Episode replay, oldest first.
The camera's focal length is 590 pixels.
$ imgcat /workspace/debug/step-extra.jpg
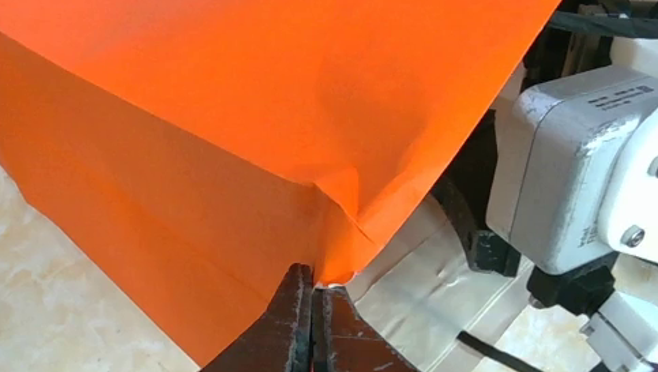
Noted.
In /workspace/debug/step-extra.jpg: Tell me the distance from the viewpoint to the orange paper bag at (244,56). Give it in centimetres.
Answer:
17.1
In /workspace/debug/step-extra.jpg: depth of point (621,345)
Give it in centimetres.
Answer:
14.2
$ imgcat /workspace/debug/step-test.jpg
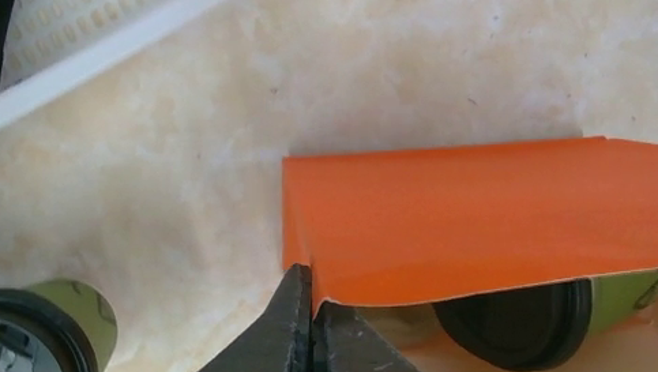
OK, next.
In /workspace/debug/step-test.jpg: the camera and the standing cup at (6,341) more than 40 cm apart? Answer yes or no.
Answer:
No.
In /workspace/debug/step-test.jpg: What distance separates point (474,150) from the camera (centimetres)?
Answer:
37.5
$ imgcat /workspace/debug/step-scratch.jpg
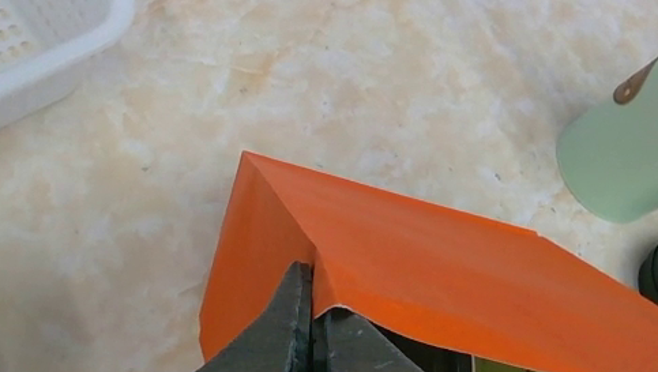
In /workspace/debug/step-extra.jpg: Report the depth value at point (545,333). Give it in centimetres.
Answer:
47.9
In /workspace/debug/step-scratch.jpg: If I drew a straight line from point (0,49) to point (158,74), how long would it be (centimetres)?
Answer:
10.9
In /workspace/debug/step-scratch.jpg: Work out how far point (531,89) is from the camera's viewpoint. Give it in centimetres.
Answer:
55.5
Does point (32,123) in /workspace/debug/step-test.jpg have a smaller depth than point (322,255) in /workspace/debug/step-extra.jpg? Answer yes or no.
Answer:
No.
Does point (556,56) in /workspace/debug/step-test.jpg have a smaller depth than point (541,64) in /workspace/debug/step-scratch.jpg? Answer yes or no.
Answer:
Yes.
